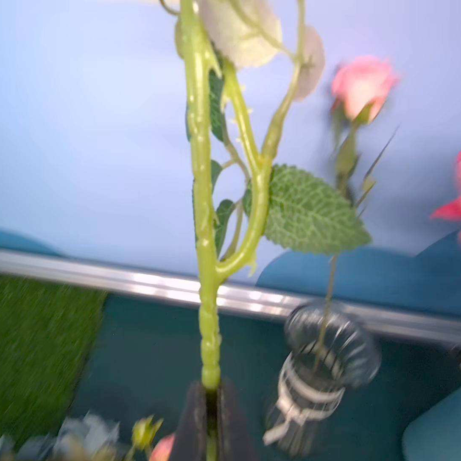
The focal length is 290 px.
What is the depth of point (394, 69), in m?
0.325
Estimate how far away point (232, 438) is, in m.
0.074
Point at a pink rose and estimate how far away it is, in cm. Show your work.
Position in the image: (365, 80)
Endpoints: (337, 72), (385, 100)
Apparent span = √((385 − 337)² + (100 − 72)²) = 56 px
True span ≈ 5.5 cm
Depth = focal length × true span / apparent span = 290 × 5.5 / 56 = 28.5 cm
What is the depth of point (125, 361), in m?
0.532
